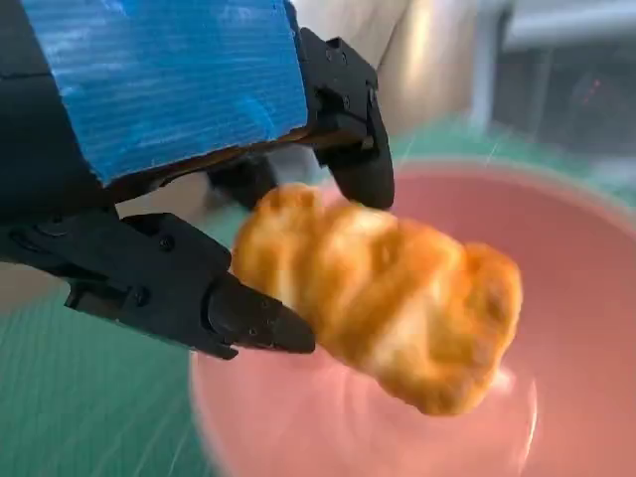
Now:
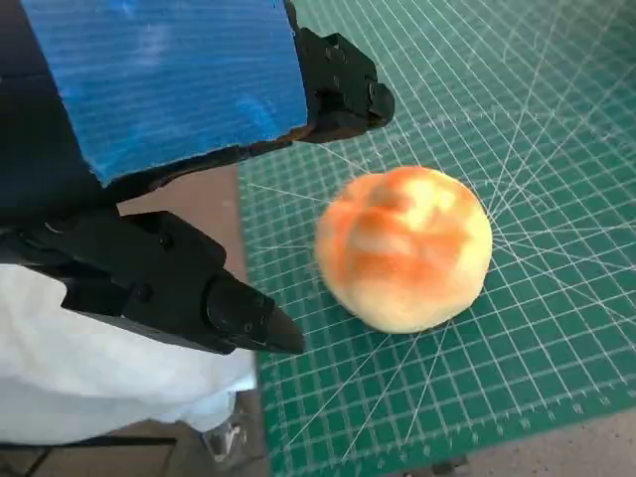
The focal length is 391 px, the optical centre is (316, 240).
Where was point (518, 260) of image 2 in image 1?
out of view
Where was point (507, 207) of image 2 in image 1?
out of view
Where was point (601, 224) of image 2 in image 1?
out of view
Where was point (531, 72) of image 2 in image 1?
out of view
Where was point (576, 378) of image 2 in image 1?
out of view
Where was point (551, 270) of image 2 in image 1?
out of view
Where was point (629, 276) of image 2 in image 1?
out of view
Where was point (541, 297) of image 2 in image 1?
out of view
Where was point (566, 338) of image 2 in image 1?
out of view
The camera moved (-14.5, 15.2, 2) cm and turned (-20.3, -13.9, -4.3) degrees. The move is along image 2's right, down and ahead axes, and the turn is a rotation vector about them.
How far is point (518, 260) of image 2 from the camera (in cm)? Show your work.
Same point in image 1: out of view, so can't triangulate
Depth ≈ 17.0 cm
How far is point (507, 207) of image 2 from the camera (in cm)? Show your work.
Same point in image 1: out of view, so can't triangulate
Depth ≈ 18.3 cm
